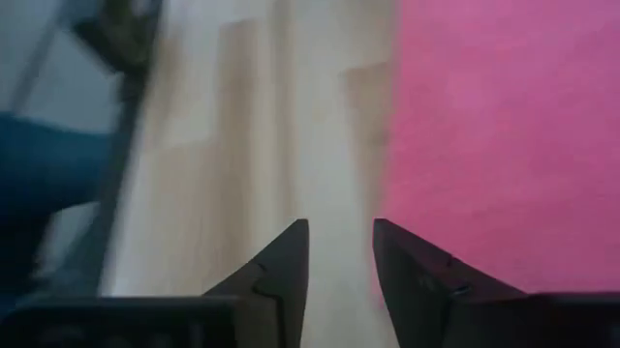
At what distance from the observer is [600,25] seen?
0.189m

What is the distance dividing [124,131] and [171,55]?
7.3 centimetres

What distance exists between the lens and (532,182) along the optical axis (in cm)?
15.2

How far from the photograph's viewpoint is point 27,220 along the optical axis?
0.201 metres

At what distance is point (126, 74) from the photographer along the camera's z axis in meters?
0.232

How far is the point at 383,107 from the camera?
0.189 meters

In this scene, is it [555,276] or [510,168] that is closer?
[555,276]

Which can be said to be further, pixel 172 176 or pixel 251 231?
pixel 172 176

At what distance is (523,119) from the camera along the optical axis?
168mm

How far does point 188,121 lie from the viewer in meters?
0.211

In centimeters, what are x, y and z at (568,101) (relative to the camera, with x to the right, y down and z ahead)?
(13.9, -4.0, 17.0)

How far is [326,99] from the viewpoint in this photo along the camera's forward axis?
7.82 inches

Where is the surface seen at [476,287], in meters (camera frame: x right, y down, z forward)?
(0.032, 0.022, 0.061)

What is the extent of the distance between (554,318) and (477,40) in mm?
207

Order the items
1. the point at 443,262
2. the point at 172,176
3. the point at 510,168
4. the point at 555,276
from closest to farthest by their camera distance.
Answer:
the point at 443,262 → the point at 555,276 → the point at 510,168 → the point at 172,176

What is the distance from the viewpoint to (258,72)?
0.721 feet

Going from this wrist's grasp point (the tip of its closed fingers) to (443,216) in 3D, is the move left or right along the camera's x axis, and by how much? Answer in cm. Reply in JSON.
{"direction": "right", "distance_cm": 5.3}

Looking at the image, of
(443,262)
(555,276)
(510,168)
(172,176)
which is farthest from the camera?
(172,176)

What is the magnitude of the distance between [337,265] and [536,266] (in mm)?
88

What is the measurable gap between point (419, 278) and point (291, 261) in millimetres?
29

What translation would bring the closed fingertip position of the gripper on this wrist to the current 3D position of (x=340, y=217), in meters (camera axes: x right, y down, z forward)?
(0.004, 0.003, 0.053)

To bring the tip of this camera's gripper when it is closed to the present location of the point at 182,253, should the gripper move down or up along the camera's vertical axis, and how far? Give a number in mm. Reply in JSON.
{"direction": "down", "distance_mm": 24}

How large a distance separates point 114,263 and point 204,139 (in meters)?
0.087

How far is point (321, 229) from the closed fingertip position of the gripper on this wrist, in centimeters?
5.3

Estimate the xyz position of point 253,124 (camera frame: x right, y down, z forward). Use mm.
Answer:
(-38, -32, 200)

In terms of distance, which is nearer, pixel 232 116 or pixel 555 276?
pixel 555 276

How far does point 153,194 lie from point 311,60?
134mm
